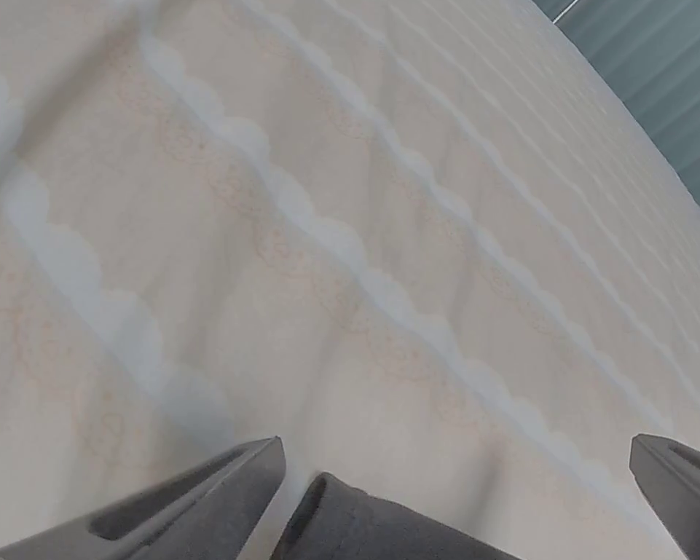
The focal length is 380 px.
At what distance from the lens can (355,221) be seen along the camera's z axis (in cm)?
16.0

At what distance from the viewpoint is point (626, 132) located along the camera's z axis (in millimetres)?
625

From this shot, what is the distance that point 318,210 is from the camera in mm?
154

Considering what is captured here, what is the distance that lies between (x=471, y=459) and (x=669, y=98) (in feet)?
5.111

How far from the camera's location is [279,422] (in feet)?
0.368

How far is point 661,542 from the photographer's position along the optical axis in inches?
5.93

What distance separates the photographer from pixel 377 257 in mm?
157

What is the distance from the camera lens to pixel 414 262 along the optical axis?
165 millimetres

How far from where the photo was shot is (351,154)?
0.581 feet

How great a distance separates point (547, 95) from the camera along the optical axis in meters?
0.398

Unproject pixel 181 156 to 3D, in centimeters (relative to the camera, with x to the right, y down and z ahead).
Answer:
(-6.3, -4.4, 13.5)

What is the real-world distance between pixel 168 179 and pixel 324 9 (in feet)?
0.593

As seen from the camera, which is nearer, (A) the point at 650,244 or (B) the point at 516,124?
(B) the point at 516,124

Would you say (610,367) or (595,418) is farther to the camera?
(610,367)

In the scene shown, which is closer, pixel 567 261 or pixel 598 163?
pixel 567 261

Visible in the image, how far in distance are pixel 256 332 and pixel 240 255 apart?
0.027m

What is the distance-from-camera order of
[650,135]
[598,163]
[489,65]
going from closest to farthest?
[489,65]
[598,163]
[650,135]

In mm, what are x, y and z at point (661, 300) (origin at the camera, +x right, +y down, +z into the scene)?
(311, 25, 298)

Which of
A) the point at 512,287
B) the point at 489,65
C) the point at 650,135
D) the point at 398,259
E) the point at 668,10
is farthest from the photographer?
the point at 650,135

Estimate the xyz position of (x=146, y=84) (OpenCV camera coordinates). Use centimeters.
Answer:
(-8.6, -7.5, 13.9)

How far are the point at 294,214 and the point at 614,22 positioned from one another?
59.41 inches

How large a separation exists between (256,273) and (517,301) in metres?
0.133

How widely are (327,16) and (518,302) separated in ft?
0.727
